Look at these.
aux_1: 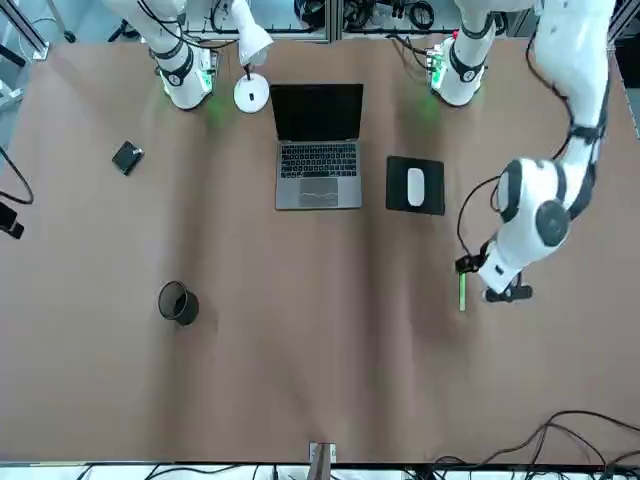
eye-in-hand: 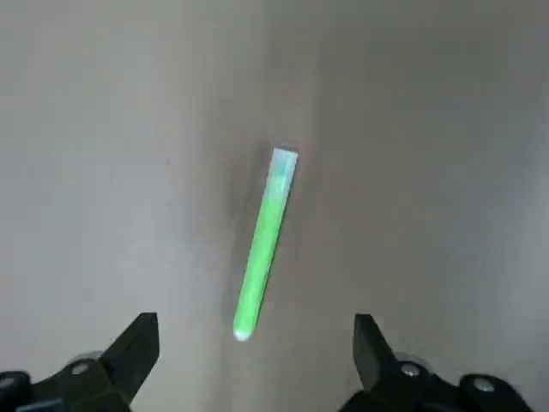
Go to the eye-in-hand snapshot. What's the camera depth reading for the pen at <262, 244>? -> about 21.6 cm
